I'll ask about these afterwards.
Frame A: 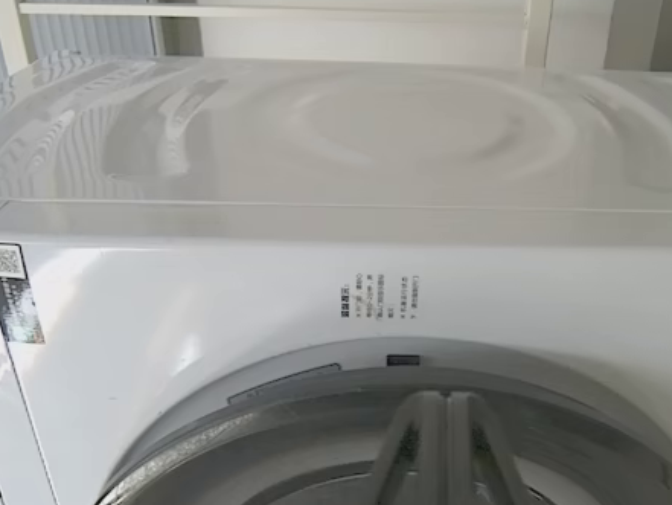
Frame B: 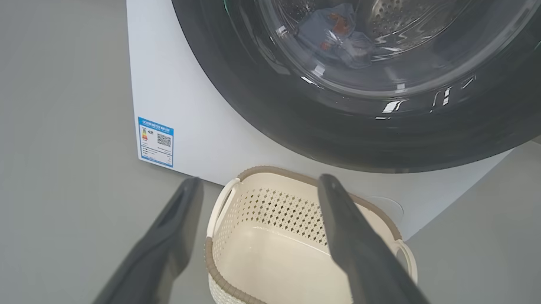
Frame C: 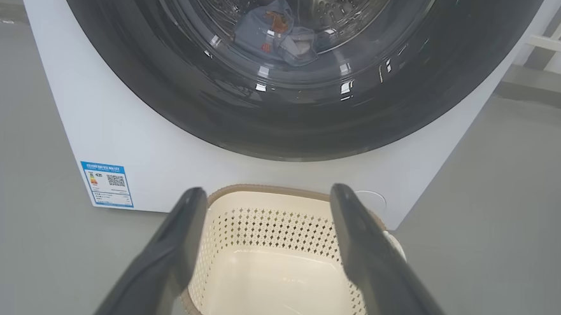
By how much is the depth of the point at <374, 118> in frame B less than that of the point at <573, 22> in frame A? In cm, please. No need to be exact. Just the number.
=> 78
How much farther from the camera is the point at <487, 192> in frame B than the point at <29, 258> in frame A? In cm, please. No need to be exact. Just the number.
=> 36
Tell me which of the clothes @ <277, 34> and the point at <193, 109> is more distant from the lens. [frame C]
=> clothes @ <277, 34>
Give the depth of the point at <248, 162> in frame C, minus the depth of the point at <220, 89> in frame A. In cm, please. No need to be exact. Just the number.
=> -14
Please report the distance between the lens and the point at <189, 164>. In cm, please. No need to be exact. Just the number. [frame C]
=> 47
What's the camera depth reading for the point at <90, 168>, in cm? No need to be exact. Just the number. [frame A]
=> 49
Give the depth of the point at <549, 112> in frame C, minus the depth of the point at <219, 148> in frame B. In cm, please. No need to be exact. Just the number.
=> 64
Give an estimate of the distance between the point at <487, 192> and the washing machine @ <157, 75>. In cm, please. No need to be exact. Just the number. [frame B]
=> 87
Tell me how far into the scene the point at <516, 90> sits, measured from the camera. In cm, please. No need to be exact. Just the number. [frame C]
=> 115
